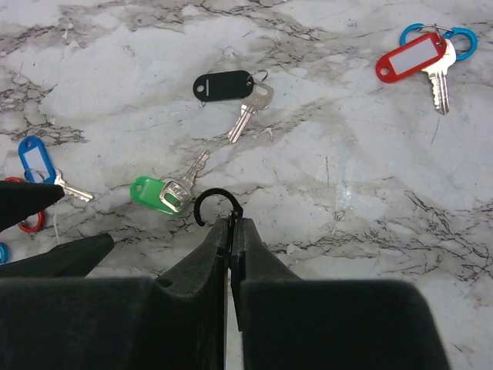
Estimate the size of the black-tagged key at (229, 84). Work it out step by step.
Physical span ≈ 4.9 cm
Edges: (193, 89), (253, 82)
Apparent span = sqrt((253 - 193)^2 + (89 - 82)^2) = 60 px
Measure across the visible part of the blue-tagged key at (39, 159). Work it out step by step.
Physical span ≈ 2.3 cm
Edges: (24, 167), (48, 156)
Apparent span = sqrt((48 - 24)^2 + (167 - 156)^2) = 26 px
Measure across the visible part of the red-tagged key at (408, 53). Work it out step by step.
Physical span ≈ 2.2 cm
Edges: (404, 44), (417, 71)
Apparent span = sqrt((417 - 404)^2 + (71 - 44)^2) = 30 px
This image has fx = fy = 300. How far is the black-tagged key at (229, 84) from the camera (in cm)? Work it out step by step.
Depth = focal length * physical span / apparent span = 300 * 4.9 / 60 = 24.5 cm
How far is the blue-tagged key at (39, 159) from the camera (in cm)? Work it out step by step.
Depth = focal length * physical span / apparent span = 300 * 2.3 / 26 = 26.5 cm
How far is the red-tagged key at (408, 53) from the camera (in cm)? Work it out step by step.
Depth = focal length * physical span / apparent span = 300 * 2.2 / 30 = 22.0 cm
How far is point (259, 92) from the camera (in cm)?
23.7
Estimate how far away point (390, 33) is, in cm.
22.9
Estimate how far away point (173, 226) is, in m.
0.238
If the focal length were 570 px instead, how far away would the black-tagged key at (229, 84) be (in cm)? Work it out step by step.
Depth = focal length * physical span / apparent span = 570 * 4.9 / 60 = 46.5 cm
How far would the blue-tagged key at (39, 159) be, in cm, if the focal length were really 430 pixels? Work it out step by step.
Depth = focal length * physical span / apparent span = 430 * 2.3 / 26 = 38.0 cm
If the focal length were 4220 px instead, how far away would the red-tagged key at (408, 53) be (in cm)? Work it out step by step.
Depth = focal length * physical span / apparent span = 4220 * 2.2 / 30 = 309.5 cm
